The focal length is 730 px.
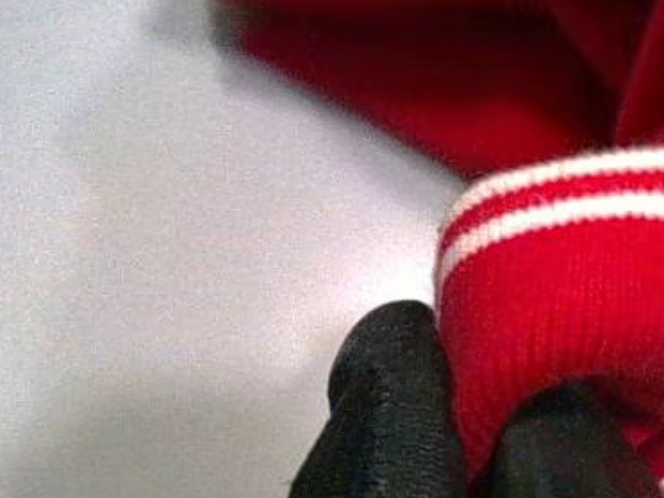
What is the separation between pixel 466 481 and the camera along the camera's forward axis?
0.213 feet

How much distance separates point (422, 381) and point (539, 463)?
13mm

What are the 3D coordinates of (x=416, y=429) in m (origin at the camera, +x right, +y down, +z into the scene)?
(0.007, 0.016, 0.063)

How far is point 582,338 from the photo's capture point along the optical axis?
0.064m

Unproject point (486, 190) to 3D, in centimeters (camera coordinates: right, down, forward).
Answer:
(1.6, -0.6, 7.4)

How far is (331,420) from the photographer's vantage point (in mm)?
68

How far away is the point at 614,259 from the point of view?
0.066 metres

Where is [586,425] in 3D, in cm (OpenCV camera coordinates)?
(2.3, 1.6, 6.3)

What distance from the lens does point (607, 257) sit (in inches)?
2.59

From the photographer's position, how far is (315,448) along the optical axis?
6.7cm

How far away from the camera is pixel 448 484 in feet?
0.197

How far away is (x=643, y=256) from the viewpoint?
0.216 ft

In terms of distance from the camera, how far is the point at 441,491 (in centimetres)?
5.9
